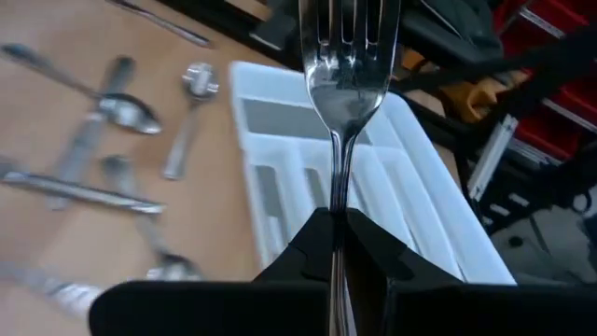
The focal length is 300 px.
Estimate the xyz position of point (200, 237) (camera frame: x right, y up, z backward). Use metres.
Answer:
(-0.096, -0.063, -0.285)

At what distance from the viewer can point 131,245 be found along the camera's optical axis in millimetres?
256

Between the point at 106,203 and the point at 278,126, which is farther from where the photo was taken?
the point at 278,126

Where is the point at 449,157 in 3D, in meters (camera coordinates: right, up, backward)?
(0.278, 0.026, -0.566)

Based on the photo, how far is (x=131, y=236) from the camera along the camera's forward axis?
260mm

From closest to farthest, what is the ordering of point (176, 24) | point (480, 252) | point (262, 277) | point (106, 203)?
point (262, 277), point (106, 203), point (480, 252), point (176, 24)

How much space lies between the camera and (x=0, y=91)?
289 millimetres

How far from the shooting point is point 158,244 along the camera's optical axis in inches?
10.46

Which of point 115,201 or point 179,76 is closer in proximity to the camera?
point 115,201

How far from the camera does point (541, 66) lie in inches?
18.00

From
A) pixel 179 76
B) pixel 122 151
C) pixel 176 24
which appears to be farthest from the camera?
pixel 176 24

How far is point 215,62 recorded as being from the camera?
450 mm

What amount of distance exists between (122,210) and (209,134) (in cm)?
13.2

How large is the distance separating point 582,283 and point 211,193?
2.18m

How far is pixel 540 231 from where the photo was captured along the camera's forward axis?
6.348 ft

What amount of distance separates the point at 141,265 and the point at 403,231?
283 mm

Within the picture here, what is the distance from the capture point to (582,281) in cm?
165.0

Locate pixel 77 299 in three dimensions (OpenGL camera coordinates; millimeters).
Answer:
(-164, -94, -219)

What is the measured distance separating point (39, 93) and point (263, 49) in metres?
0.32

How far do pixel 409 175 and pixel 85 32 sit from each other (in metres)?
0.47

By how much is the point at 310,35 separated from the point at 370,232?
65 millimetres

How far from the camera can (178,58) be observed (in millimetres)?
422

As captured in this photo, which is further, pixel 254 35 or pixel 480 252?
pixel 254 35
